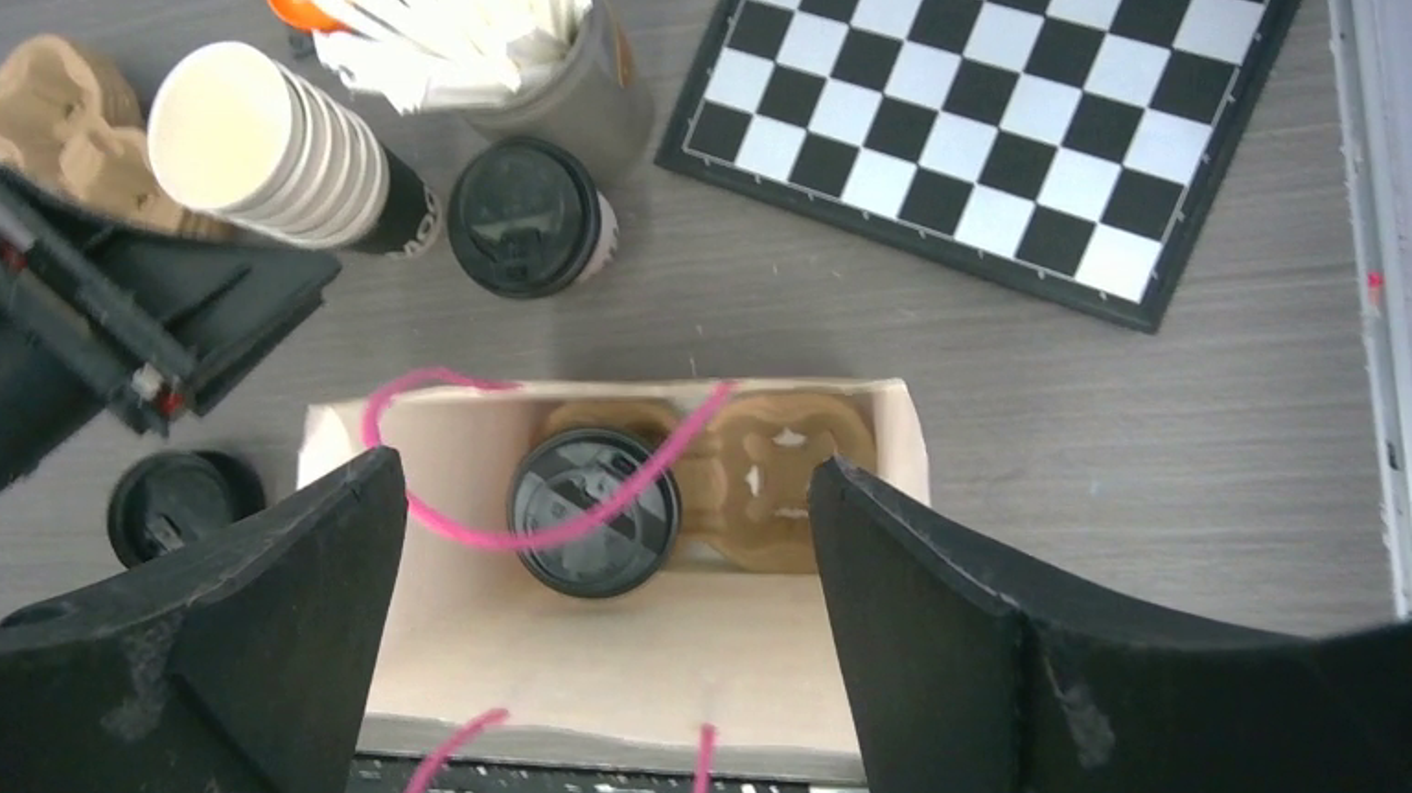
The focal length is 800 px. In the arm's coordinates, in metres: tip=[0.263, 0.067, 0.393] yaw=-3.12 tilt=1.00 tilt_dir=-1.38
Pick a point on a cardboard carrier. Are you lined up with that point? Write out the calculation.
Cardboard carrier: pixel (698, 650)
Spot straight below the gripper: (764, 463)
Offset right in the picture ≈ -0.015 m
Offset up in the picture ≈ -0.080 m
Picture right, in the arm's axes = (cos(yaw), sin(yaw)) = (cos(-3.12), sin(-3.12)) = (-1.000, -0.022)
Picture up, in the arm's axes = (-sin(yaw), cos(yaw)) = (0.022, -1.000)
Move = offset right * picture right + offset up * picture up = -0.015 * (-1.000, -0.022) + (-0.080) * (0.022, -1.000) = (0.013, 0.080) m
Target = tip + move = (0.263, 0.067) + (0.013, 0.080) = (0.276, 0.147) m
Distance to move = sqrt(0.013^2 + 0.080^2) = 0.081 m
Lined up (within 0.02 m)? 0.081 >= 0.02, so no
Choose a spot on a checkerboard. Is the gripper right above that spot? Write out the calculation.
Checkerboard: pixel (974, 83)
Spot straight below the gripper: (764, 463)
Offset right in the picture ≈ 0.135 m
Offset up in the picture ≈ 0.228 m
Picture right, in the arm's axes = (cos(yaw), sin(yaw)) = (cos(-3.12), sin(-3.12)) = (-1.000, -0.022)
Picture up, in the arm's axes = (-sin(yaw), cos(yaw)) = (0.022, -1.000)
Move = offset right * picture right + offset up * picture up = 0.135 * (-1.000, -0.022) + 0.228 * (0.022, -1.000) = (-0.130, -0.231) m
Target = tip + move = (0.263, 0.067) + (-0.130, -0.231) = (0.133, -0.164) m
Distance to move = sqrt((-0.130)^2 + (-0.231)^2) = 0.265 m
Lined up (within 0.02 m)? 0.265 >= 0.02, so no
